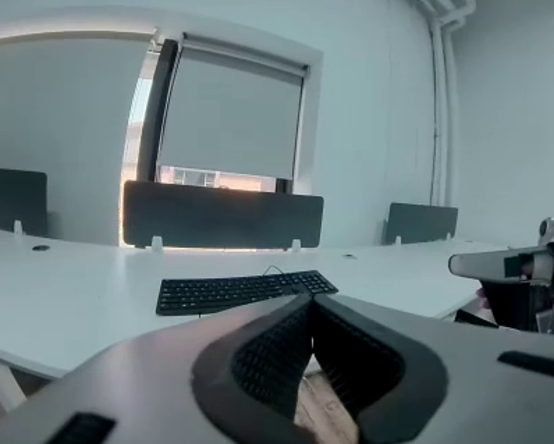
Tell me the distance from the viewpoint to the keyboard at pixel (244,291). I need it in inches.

20.4

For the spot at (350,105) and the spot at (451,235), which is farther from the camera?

spot at (451,235)

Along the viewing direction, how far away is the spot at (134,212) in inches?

27.6

